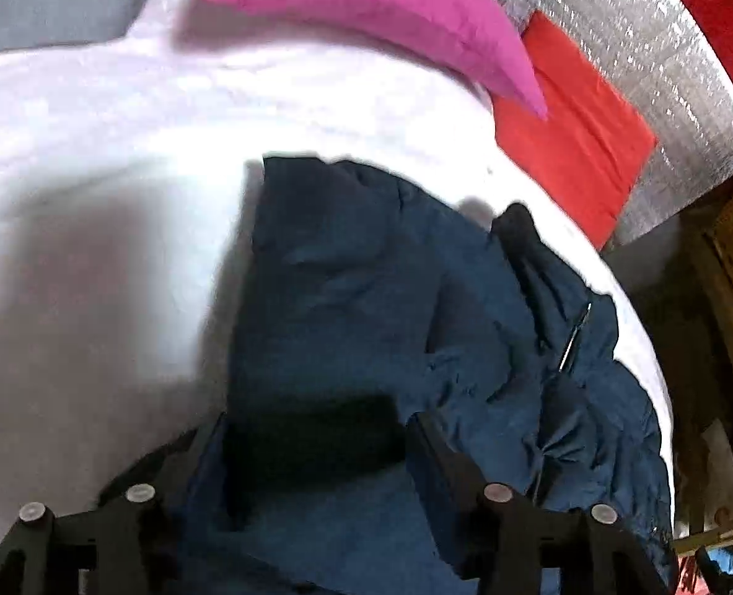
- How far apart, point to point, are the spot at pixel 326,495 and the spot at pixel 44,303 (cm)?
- 13.1 cm
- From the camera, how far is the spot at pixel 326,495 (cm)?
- 10.0 cm
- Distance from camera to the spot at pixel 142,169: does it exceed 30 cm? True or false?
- false
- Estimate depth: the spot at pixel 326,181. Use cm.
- 17.8 cm
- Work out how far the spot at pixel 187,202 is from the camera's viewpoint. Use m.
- 0.175 m
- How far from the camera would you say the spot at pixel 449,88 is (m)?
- 0.376 m
